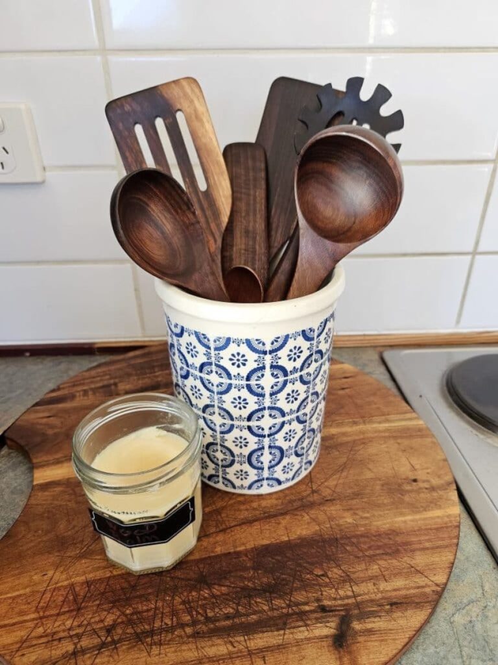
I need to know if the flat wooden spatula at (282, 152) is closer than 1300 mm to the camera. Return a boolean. true
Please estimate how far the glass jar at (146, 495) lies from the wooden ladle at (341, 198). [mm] I get 262 mm.
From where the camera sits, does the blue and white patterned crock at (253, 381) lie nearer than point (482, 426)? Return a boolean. true
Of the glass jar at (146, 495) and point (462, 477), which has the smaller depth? The glass jar at (146, 495) sits closer.
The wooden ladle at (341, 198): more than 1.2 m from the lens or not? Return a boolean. false
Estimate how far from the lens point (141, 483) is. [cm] I'd estimate 54.7 cm.
